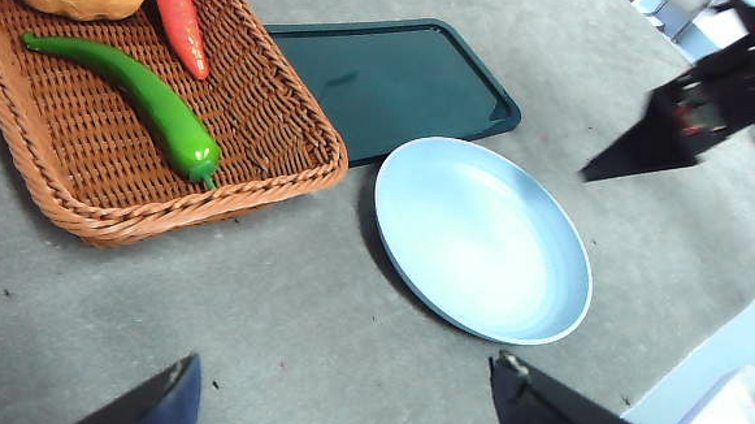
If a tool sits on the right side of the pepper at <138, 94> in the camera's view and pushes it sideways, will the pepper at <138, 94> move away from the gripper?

Yes

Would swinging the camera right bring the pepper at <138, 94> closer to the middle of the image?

No

